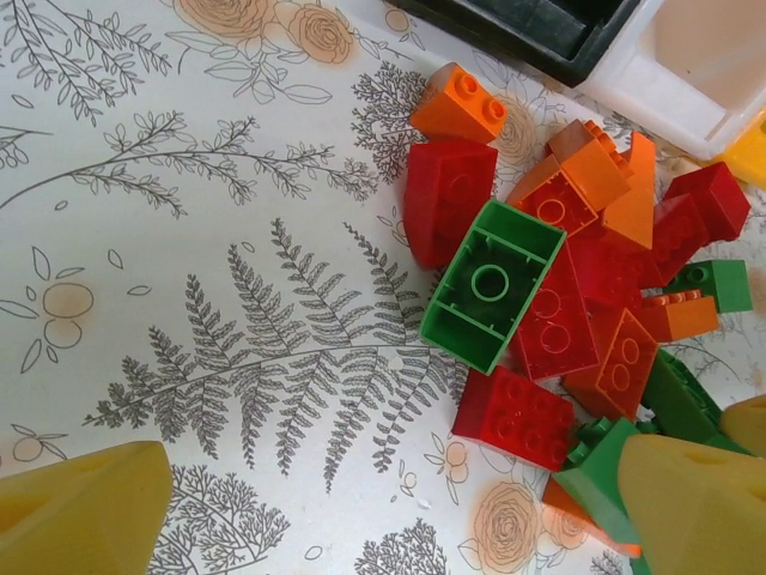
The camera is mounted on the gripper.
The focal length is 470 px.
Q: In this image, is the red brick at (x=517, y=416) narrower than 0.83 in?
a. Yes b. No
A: b. No
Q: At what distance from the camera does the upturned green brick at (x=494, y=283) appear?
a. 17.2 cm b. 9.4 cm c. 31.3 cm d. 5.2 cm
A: a. 17.2 cm
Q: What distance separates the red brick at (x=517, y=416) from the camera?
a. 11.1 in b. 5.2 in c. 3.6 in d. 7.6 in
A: d. 7.6 in
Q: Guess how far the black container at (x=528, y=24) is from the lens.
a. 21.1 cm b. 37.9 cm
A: a. 21.1 cm
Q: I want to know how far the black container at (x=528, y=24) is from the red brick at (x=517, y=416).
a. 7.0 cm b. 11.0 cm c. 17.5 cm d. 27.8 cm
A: c. 17.5 cm
